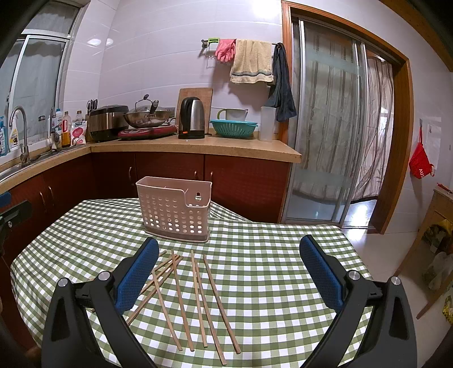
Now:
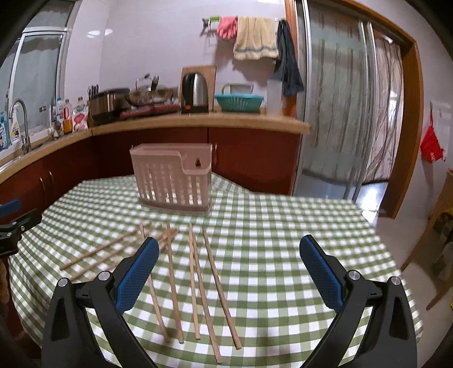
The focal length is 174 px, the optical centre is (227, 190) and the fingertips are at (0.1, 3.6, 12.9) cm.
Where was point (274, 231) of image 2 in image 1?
[265, 258]
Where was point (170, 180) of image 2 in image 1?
[174, 212]
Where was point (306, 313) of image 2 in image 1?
[292, 325]
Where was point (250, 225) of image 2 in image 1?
[244, 251]
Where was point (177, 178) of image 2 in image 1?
[180, 211]
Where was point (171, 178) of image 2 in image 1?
[175, 210]
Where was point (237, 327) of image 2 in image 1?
[237, 337]
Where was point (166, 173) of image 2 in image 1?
[170, 205]
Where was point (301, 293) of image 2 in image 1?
[288, 309]
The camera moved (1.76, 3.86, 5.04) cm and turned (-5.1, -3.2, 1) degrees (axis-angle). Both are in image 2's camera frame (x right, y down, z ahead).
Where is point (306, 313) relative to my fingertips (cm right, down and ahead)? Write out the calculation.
In image 1: (292, 325)
Lens distortion: too large to triangulate
Estimated depth ≈ 18.0 cm
Right of the camera ≈ 11.0 cm
Down from the camera ≈ 17.3 cm
From the fingertips = (right, down, depth) - fingertips = (11.0, 17.3, 18.0) - (0.1, 3.6, 12.9) = (10.9, 13.7, 5.1) cm
Between the fingers? no
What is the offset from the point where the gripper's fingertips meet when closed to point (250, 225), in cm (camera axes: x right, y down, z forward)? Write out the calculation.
In image 1: (244, 251)
Lens distortion: small
Corrected for the turn = (244, 251) rotated by (5.1, 3.2, -1) degrees = (254, 234)
Parallax in y = 234 - 225 = 9 px, too small to triangulate
Estimated depth ≈ 36.3 cm
Right of the camera = (x - centre x) · depth / focal length = (250 - 227) · 36.3 / 174 = 4.8 cm
Down from the camera = (y - centre y) · depth / focal length = (225 - 190) · 36.3 / 174 = 7.3 cm
From the fingertips = (right, down, depth) - fingertips = (4.8, 7.3, 36.3) - (0.1, 3.6, 12.9) = (4.7, 3.7, 23.4) cm
Between the fingers? no
